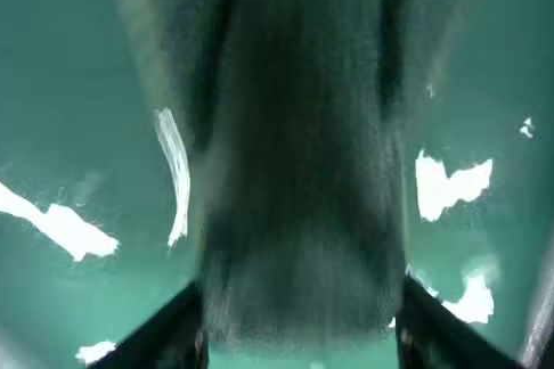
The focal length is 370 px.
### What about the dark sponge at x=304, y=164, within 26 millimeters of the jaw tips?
no

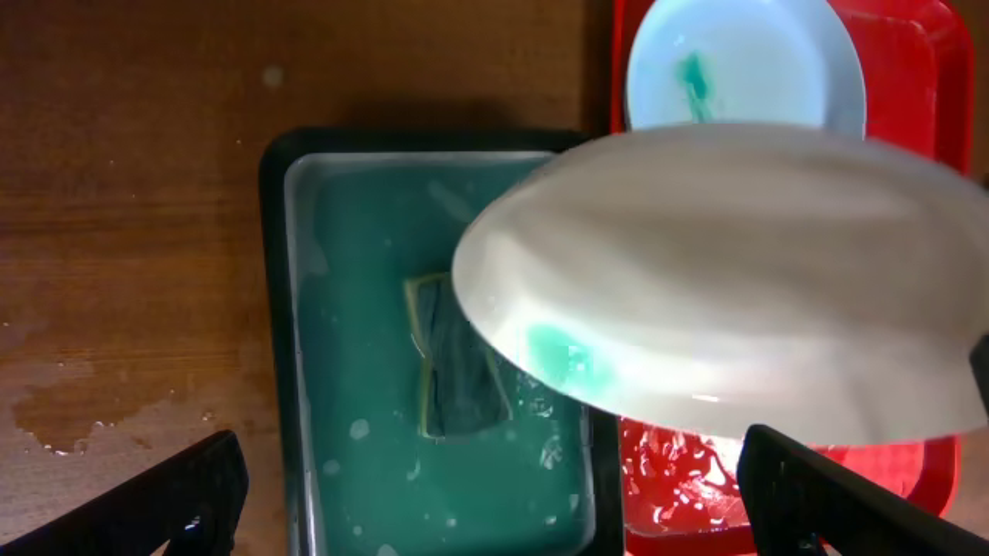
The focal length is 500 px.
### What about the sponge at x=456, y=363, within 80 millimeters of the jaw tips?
no

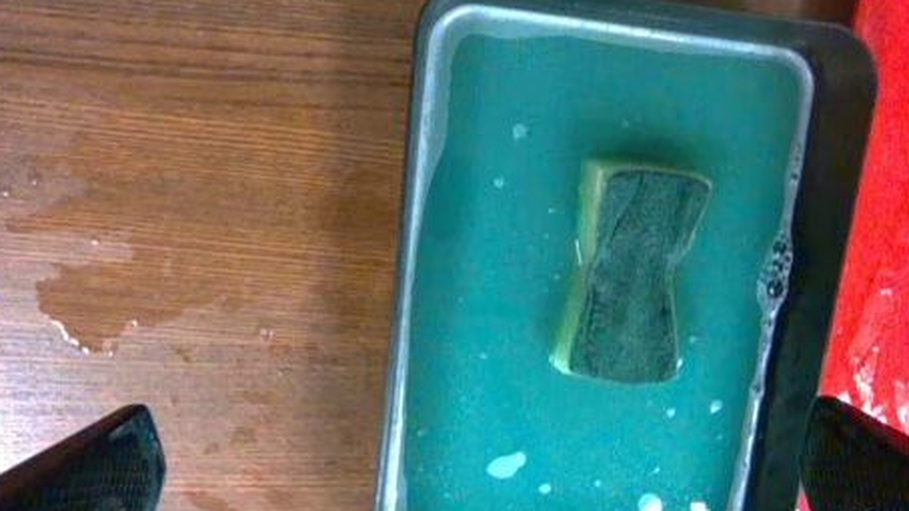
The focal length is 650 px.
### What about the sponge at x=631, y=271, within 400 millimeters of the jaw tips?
yes

